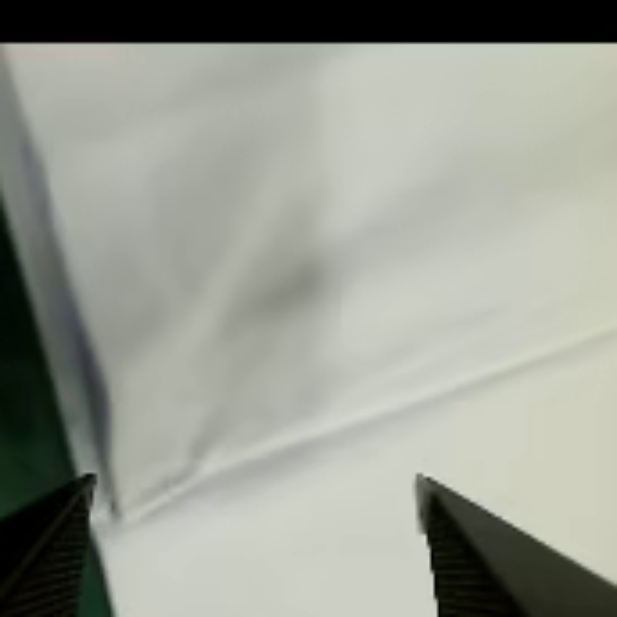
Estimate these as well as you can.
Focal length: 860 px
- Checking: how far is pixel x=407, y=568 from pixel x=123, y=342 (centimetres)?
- 14.5 centimeters
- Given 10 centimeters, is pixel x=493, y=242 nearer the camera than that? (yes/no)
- No
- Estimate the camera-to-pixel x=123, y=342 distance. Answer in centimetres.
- 19.3 centimeters
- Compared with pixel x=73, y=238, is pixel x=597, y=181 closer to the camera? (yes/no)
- No
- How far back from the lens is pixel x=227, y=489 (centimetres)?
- 22.7 centimeters
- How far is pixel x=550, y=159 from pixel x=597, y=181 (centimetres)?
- 2.6 centimeters
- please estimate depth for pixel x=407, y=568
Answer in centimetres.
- 28.8 centimeters
